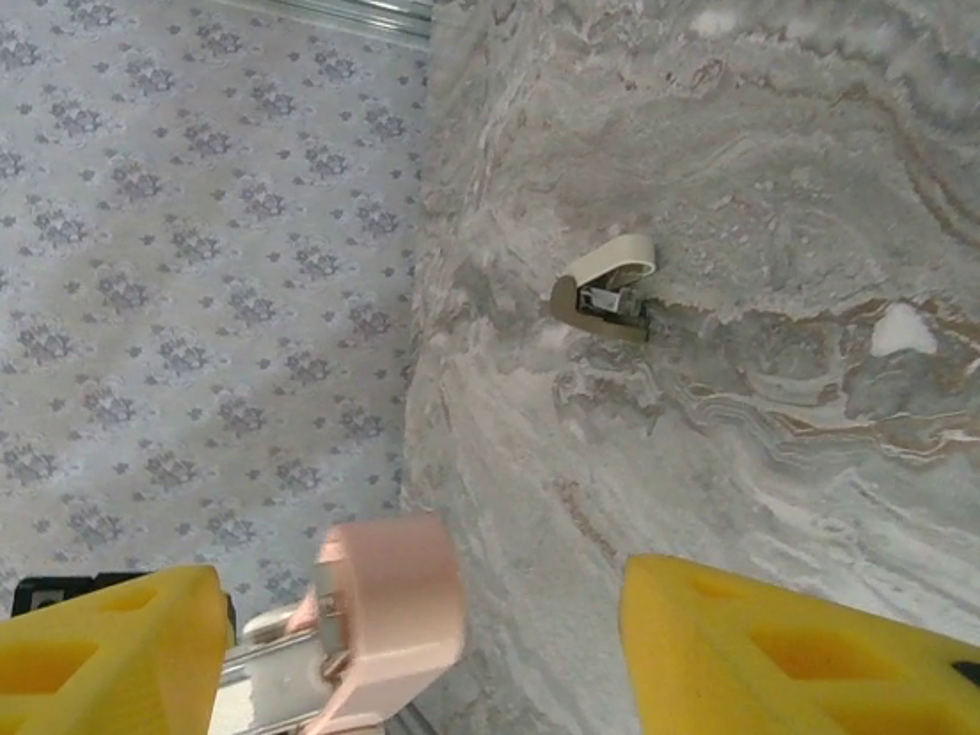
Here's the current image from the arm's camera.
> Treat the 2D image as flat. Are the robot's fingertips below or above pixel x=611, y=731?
Above.
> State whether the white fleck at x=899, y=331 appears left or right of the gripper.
Right.
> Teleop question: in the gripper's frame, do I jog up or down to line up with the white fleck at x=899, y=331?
Down.
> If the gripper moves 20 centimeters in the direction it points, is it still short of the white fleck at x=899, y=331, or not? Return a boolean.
False
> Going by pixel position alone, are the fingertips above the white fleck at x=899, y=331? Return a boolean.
False.
